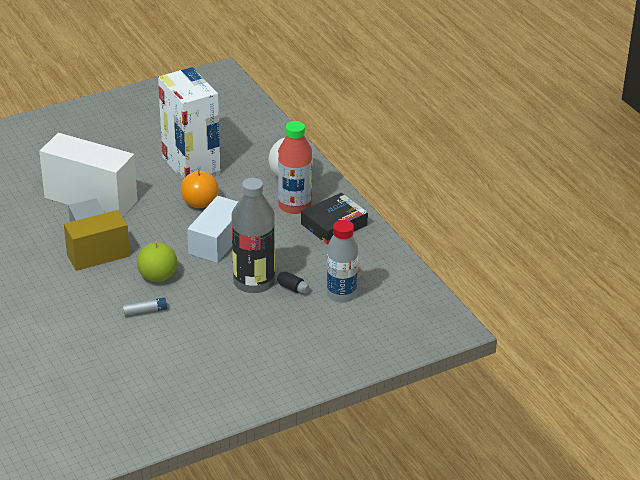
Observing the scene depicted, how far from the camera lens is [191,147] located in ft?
8.670

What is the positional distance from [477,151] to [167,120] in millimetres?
1588

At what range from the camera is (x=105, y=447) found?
219.8 cm

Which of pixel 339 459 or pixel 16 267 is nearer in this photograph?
pixel 16 267

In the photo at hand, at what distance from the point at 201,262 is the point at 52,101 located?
73.83 inches

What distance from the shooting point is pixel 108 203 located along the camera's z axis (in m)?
2.592

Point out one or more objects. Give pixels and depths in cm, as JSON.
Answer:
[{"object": "plug", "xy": [292, 282], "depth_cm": 245.2}, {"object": "battery", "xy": [144, 306], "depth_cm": 241.0}]

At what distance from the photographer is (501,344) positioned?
11.581 ft

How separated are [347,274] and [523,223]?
60.34 inches

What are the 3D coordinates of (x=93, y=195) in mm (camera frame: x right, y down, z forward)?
(-363, -71, 2596)

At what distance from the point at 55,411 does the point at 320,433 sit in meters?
1.126

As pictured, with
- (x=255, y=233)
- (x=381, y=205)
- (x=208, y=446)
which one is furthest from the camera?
(x=381, y=205)

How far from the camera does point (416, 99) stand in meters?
4.307

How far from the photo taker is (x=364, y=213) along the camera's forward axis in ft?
8.465

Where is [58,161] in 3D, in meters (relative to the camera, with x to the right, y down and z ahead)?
(-0.418, -0.125, 2.586)

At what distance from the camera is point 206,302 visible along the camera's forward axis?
2443 millimetres

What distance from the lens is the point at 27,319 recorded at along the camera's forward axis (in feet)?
7.896

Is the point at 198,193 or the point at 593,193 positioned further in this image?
the point at 593,193
